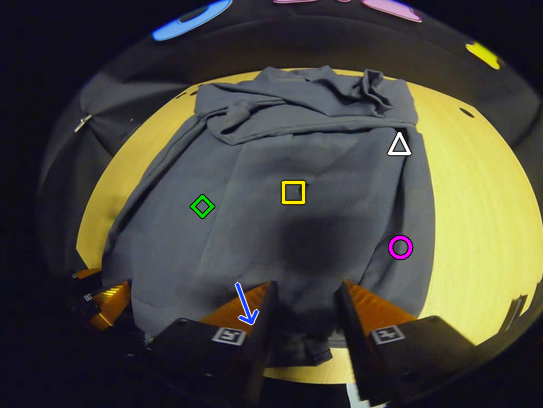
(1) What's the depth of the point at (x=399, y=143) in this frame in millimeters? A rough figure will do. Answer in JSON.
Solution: {"estimate_mm": 170}
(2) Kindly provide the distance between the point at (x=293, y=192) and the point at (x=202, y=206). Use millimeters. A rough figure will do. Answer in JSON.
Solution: {"estimate_mm": 103}
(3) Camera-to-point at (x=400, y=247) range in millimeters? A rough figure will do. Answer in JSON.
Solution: {"estimate_mm": 119}
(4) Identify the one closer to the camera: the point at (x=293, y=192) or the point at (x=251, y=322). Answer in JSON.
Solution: {"estimate": "point at (x=251, y=322)"}
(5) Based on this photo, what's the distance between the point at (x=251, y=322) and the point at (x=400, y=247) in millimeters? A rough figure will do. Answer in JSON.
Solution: {"estimate_mm": 130}
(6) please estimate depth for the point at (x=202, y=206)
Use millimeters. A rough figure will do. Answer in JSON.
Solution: {"estimate_mm": 196}
